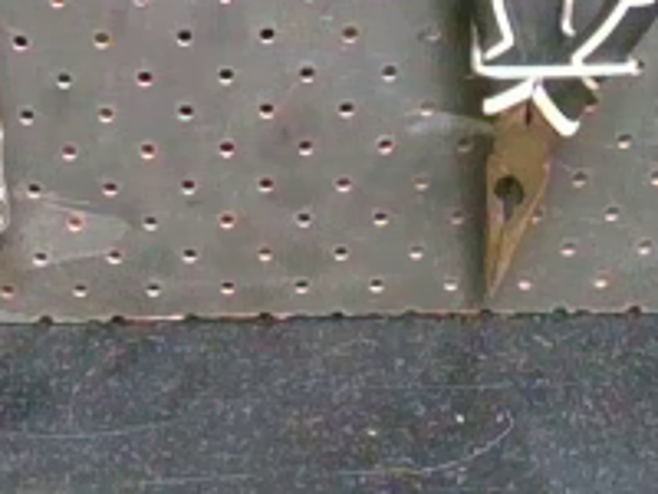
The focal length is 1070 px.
The depth of the spot at (123,235) is 36.0 cm.
The distance from the camera to the spot at (169,77) is 33.5 cm.
The z-distance from the camera to the spot at (83,74) is 33.0 cm.
Relative to the camera, the spot at (278,449) sits at a depth of 32.8 cm.
The range from the camera to the spot at (208,90) is 33.9 cm.
distance from the spot at (208,90) to the spot at (83,74) is roughly 4.0 cm
